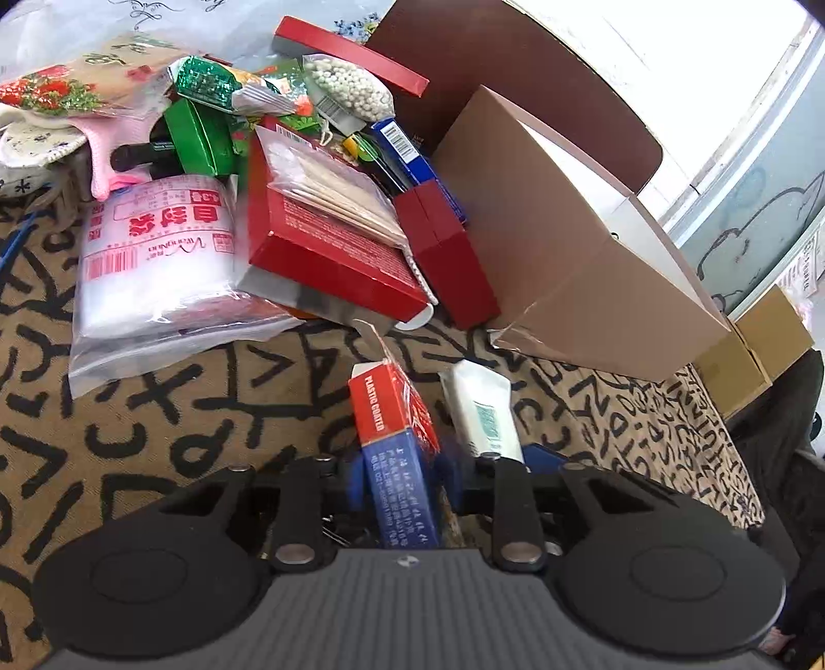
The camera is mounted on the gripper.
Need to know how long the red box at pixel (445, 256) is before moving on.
Looks like 10.3 cm.
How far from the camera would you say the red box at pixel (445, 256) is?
It's roughly 21.4 cm from the lens.
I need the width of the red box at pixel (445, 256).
I'd put it at 3.2 cm.
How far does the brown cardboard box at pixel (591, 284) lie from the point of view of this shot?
Depth: 22.1 cm.
